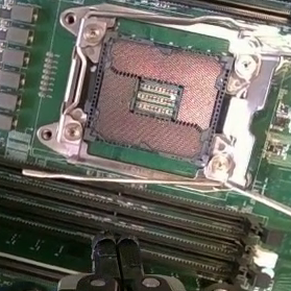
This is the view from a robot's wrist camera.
Guess how far the open processor socket at (161, 96) is from the lens. I need it in cm. Use a full sentence. Measured from the camera, the open processor socket at (161, 96) is 19.0 centimetres away.
Looking at the picture, what's the actual width of the open processor socket at (161, 96) (cm)? Use a full sentence. Measured across, the open processor socket at (161, 96) comes to 6.1 centimetres.
